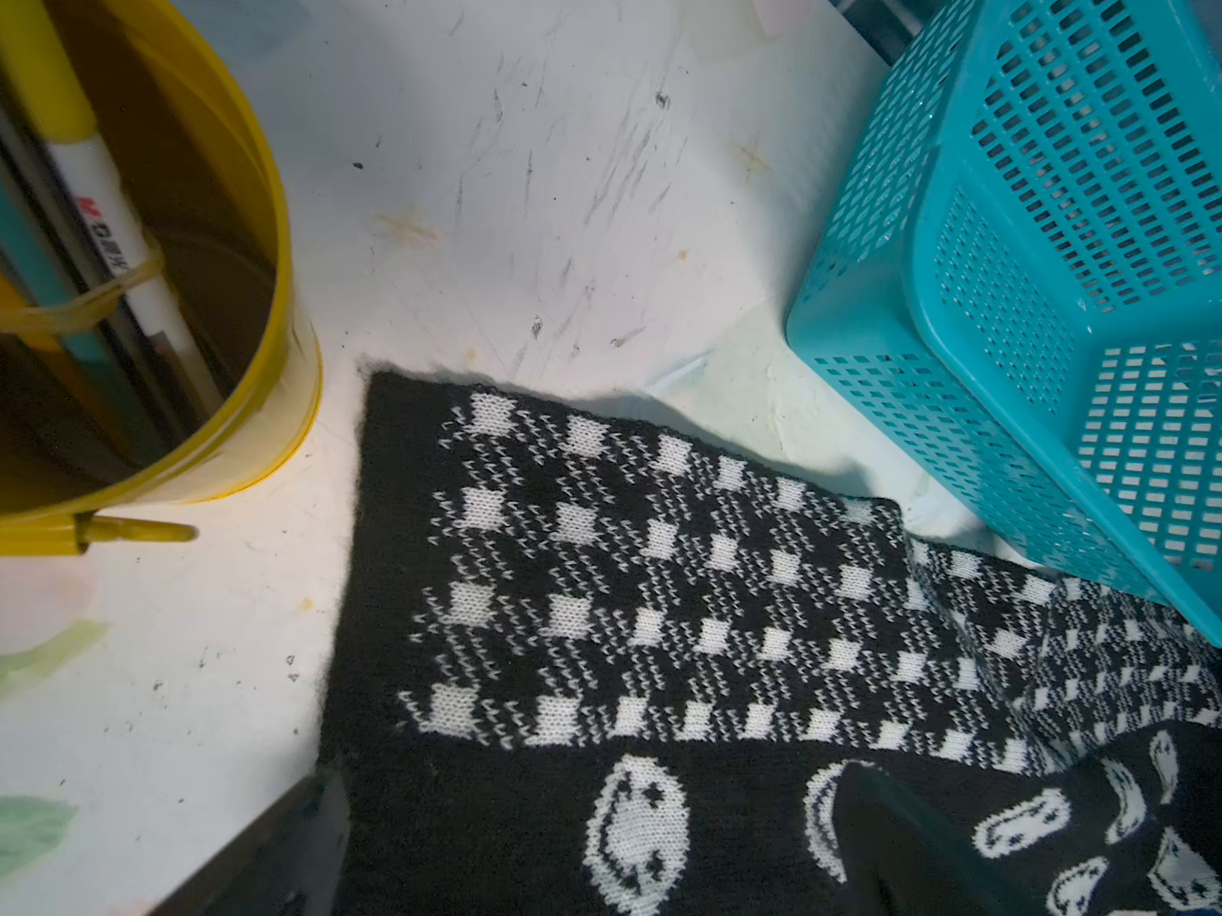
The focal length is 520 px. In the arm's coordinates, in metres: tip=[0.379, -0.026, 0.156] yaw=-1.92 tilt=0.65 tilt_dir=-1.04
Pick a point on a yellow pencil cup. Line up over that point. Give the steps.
Yellow pencil cup: pixel (162, 110)
Where the gripper would land: (447, 613)
Gap right in the picture ≈ -0.079 m
Gap up in the picture ≈ 0.132 m
Picture right, in the arm's axes = (cos(yaw), sin(yaw)) = (cos(-1.92), sin(-1.92)) = (-0.342, -0.940)
Picture up, in the arm's axes = (-sin(yaw), cos(yaw)) = (0.940, -0.342)
Move = gap right · picture right + gap up · picture up = -0.079 · (-0.342, -0.940) + 0.132 · (0.940, -0.342) = (0.151, 0.029) m
New position = tip + move = (0.379, -0.026) + (0.151, 0.029) = (0.530, 0.003) m
Length of the move = √(0.151² + 0.029²) = 0.154 m
Lined up already (within 0.02 m)? 0.154 ≥ 0.02, so no
